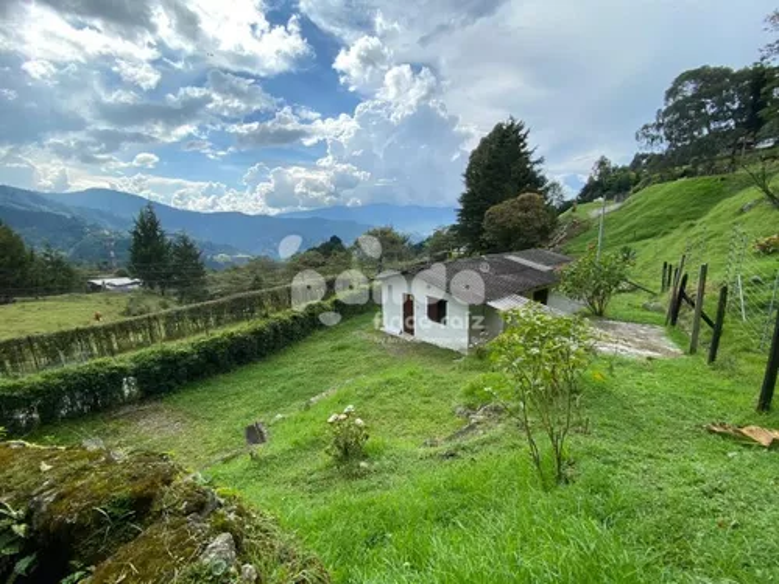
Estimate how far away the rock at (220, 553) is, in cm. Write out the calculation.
Edge pixels: (223, 532), (223, 567)
Actual size ≈ 11.9 cm
Size in pixels = 567 - 532 = 35 px
Focal length ≈ 380 px
Depth = focal length · actual size / size in pixels = 380 · 11.9 / 35 = 129.2 cm
